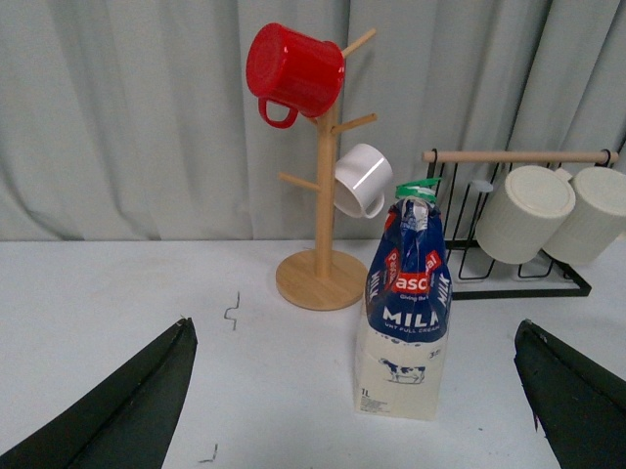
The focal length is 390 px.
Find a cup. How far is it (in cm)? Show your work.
Position in the image: (294, 70)
Edges: (246, 65), (337, 96)
Span in the image = sqrt((337 - 246)^2 + (96 - 65)^2) = 96 px
True span ≈ 9.1 cm
Depth = focal length * true span / span in the image = 390 * 9.1 / 96 = 37.0 cm
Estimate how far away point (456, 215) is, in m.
0.592
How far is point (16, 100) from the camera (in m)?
0.473
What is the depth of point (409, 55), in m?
0.456
